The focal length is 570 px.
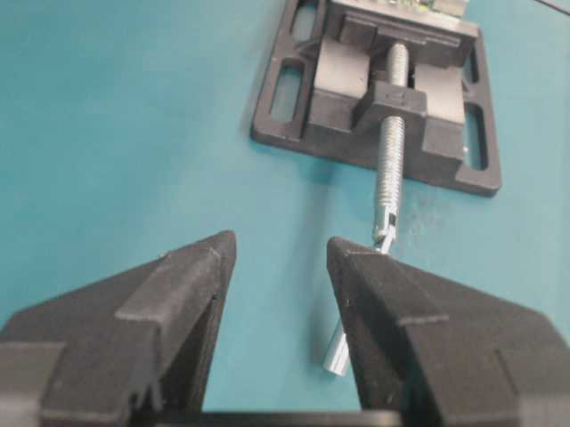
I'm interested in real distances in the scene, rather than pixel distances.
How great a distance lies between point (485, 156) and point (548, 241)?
71mm

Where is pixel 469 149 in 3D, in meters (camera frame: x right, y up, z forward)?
(0.139, 0.043, 0.404)

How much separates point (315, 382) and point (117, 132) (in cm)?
19.1

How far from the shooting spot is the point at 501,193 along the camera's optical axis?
38.0 centimetres

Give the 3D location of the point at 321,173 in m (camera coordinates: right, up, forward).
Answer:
(0.029, 0.024, 0.360)

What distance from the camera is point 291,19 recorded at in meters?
0.443

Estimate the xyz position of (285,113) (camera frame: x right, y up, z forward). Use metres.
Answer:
(0.007, 0.066, 0.389)

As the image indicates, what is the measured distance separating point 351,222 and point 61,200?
0.546 ft

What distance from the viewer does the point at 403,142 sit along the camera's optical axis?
330mm

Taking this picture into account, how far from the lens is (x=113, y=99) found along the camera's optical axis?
36.6 centimetres

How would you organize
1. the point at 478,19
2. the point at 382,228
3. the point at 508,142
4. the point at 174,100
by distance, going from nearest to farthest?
the point at 382,228
the point at 174,100
the point at 508,142
the point at 478,19

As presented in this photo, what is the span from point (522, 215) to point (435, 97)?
98 mm

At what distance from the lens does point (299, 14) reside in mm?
468

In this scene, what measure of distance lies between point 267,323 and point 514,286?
0.500 ft

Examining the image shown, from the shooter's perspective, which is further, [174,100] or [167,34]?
[167,34]

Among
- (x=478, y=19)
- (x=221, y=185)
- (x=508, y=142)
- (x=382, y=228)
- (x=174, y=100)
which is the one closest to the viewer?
(x=382, y=228)

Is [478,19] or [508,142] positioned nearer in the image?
[508,142]

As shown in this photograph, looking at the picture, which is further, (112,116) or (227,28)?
(227,28)

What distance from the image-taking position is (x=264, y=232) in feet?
1.064

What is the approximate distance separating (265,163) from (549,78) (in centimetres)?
27.4

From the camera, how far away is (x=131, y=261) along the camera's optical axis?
0.298 meters

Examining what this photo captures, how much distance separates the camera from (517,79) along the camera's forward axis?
0.462 m

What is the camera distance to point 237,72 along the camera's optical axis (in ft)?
1.324
